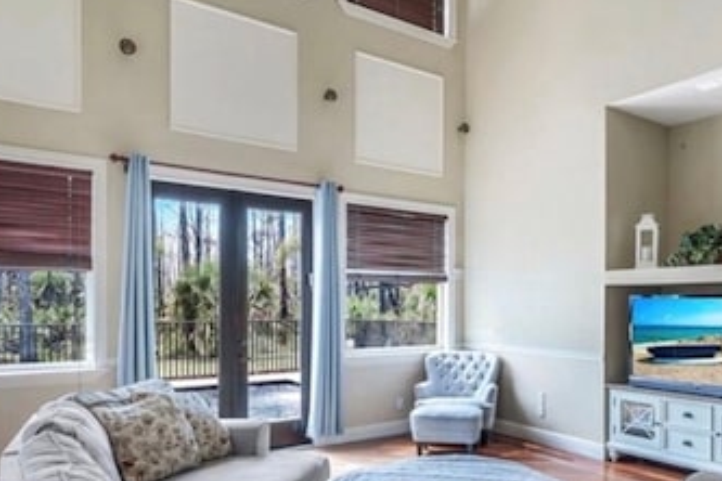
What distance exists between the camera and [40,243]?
468 centimetres

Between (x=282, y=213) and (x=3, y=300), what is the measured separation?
2196 millimetres

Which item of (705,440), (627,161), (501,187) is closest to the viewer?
(705,440)

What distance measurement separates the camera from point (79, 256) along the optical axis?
188 inches

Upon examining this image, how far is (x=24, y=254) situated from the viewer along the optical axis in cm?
462

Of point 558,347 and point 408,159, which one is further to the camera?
point 408,159

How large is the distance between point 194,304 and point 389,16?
11.3 ft

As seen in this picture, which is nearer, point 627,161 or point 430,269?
point 627,161

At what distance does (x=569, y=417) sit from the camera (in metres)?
5.12

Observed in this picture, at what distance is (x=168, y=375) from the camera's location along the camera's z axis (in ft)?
16.7

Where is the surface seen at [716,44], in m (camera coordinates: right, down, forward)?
(2.64, -1.45, 4.32)

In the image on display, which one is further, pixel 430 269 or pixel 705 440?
pixel 430 269

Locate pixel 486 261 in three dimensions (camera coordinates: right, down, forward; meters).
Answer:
(1.35, 0.22, 6.23)

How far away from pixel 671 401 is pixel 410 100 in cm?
386

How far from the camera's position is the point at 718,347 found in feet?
13.7

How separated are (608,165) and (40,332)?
181 inches

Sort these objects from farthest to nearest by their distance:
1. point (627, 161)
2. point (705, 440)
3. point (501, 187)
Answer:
point (501, 187), point (627, 161), point (705, 440)

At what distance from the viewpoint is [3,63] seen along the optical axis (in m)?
4.70

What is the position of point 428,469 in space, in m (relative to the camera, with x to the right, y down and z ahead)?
(0.33, 1.11, 2.79)

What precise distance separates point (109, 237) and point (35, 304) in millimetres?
683

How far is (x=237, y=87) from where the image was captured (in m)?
5.53

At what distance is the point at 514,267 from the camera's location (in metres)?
5.90

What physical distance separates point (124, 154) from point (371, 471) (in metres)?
3.28
